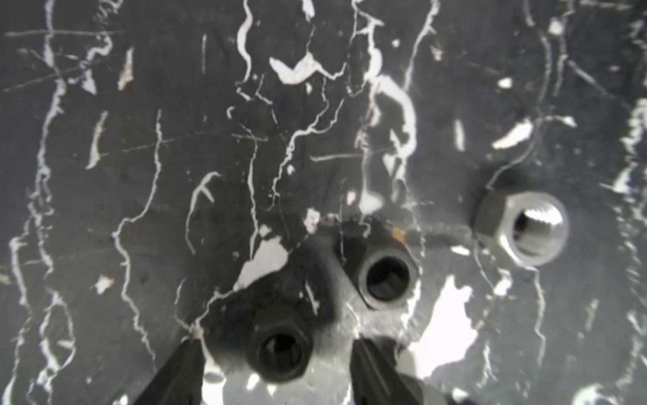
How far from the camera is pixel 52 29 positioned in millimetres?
75

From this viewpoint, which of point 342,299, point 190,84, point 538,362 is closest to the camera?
point 190,84

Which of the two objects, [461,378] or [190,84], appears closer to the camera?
[190,84]

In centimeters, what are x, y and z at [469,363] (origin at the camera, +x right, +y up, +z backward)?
(5.5, -5.8, -12.6)

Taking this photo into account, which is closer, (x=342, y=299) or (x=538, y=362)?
(x=342, y=299)

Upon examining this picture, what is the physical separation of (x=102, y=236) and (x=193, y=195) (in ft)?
0.108

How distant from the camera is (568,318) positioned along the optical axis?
132 millimetres

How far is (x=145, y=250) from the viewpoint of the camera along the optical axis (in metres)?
0.092

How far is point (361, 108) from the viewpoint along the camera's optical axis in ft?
0.330

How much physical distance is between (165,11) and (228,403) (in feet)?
0.421

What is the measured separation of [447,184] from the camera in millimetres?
112

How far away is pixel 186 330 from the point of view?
0.328ft

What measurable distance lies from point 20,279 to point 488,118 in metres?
0.168

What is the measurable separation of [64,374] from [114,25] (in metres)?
0.112

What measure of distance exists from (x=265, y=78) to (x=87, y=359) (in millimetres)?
110

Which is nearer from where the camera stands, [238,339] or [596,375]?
[238,339]

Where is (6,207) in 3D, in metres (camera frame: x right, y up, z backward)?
(-0.102, -0.002, -0.080)

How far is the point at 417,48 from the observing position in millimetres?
101

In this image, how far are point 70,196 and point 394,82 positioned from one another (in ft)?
0.370

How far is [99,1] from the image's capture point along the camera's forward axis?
0.077 meters

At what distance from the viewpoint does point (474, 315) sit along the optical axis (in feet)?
0.404

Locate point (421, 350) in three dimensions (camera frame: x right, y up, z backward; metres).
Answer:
(0.036, -0.053, -0.121)

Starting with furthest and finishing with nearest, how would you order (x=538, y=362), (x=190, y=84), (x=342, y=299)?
(x=538, y=362) → (x=342, y=299) → (x=190, y=84)
